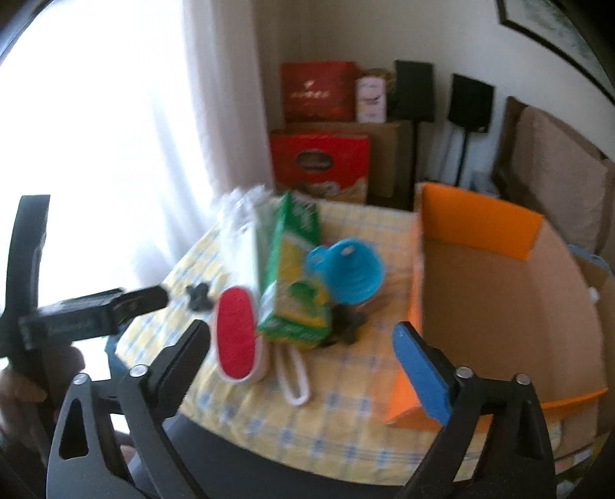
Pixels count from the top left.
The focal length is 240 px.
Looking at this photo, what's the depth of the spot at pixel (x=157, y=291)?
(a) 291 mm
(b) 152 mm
(b) 152 mm
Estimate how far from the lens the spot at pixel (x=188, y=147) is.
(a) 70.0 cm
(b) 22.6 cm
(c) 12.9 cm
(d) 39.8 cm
(d) 39.8 cm
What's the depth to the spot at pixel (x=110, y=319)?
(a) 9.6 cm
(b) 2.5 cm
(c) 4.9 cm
(a) 9.6 cm
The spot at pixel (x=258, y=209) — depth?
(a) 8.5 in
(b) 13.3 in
(b) 13.3 in
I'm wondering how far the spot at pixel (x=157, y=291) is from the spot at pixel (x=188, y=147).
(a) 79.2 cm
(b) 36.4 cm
(b) 36.4 cm
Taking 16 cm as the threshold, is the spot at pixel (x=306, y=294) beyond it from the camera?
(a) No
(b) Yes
(b) Yes
